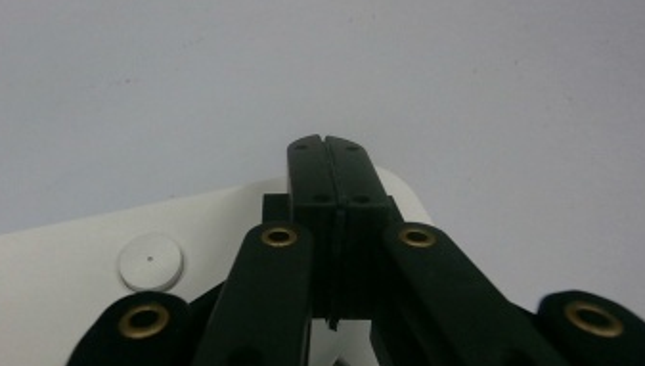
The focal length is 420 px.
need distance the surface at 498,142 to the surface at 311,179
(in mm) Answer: approx 124 mm
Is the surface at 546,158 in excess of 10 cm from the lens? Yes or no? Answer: Yes
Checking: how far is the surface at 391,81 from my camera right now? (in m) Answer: I'd estimate 0.198 m.
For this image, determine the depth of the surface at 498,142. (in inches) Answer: I'd say 7.3 in.
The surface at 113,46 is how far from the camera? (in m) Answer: Approximately 0.182 m.
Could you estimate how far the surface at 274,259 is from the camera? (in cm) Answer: I'd estimate 6.9 cm.
